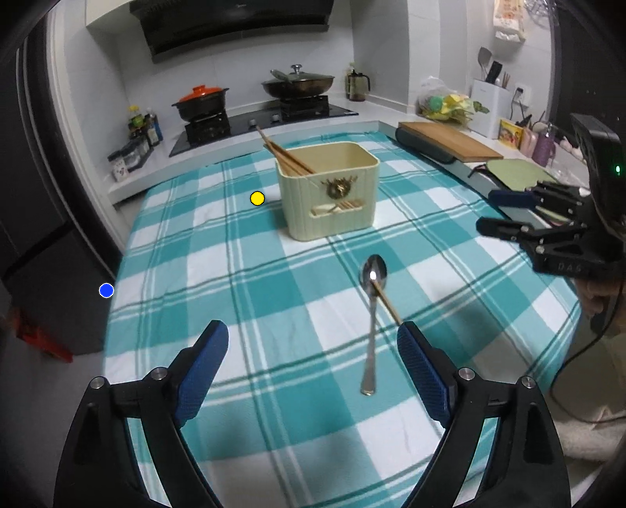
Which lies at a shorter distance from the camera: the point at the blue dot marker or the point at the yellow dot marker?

the point at the yellow dot marker

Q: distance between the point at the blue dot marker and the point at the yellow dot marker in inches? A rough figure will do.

about 32 in

